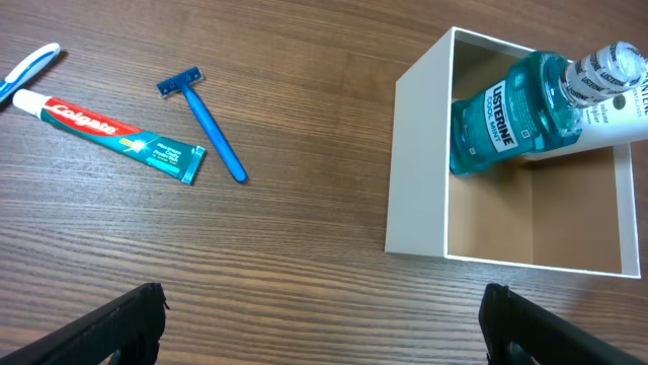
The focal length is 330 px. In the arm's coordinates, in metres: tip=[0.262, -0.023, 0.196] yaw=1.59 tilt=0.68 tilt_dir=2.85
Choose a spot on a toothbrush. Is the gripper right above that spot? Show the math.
Toothbrush: at (46, 54)
Spot straight below the gripper: (268, 262)
Gap right in the picture: about -0.192 m
Gap up in the picture: about 0.171 m
Picture right, in the arm's axes = (cos(yaw), sin(yaw)) = (cos(1.59), sin(1.59)) = (-0.019, 1.000)
Picture up, in the arm's axes = (-sin(yaw), cos(yaw)) = (-1.000, -0.019)
Move = gap right * picture right + gap up * picture up = -0.192 * (-0.019, 1.000) + 0.171 * (-1.000, -0.019) = (-0.167, -0.195) m
New position = tip + move = (0.262, -0.023) + (-0.167, -0.195) = (0.095, -0.218) m
Distance to move = sqrt((-0.167)^2 + (-0.195)^2) = 0.257 m
Lined up (within 0.02 m)? 0.257 >= 0.02, so no
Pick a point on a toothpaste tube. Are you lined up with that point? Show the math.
Toothpaste tube: at (165, 153)
Spot straight below the gripper: (268, 262)
Gap right in the picture: about -0.091 m
Gap up in the picture: about 0.092 m
Picture right, in the arm's axes = (cos(yaw), sin(yaw)) = (cos(1.59), sin(1.59)) = (-0.019, 1.000)
Picture up, in the arm's axes = (-sin(yaw), cos(yaw)) = (-1.000, -0.019)
Move = gap right * picture right + gap up * picture up = -0.091 * (-0.019, 1.000) + 0.092 * (-1.000, -0.019) = (-0.090, -0.093) m
New position = tip + move = (0.262, -0.023) + (-0.090, -0.093) = (0.172, -0.116) m
Distance to move = sqrt((-0.090)^2 + (-0.093)^2) = 0.129 m
Lined up (within 0.02 m)? 0.129 >= 0.02, so no
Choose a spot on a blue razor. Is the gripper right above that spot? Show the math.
Blue razor: at (180, 81)
Spot straight below the gripper: (268, 262)
Gap right in the picture: about -0.085 m
Gap up in the picture: about 0.159 m
Picture right, in the arm's axes = (cos(yaw), sin(yaw)) = (cos(1.59), sin(1.59)) = (-0.019, 1.000)
Picture up, in the arm's axes = (-sin(yaw), cos(yaw)) = (-1.000, -0.019)
Move = gap right * picture right + gap up * picture up = -0.085 * (-0.019, 1.000) + 0.159 * (-1.000, -0.019) = (-0.157, -0.088) m
New position = tip + move = (0.262, -0.023) + (-0.157, -0.088) = (0.105, -0.111) m
Distance to move = sqrt((-0.157)^2 + (-0.088)^2) = 0.180 m
Lined up (within 0.02 m)? 0.180 >= 0.02, so no
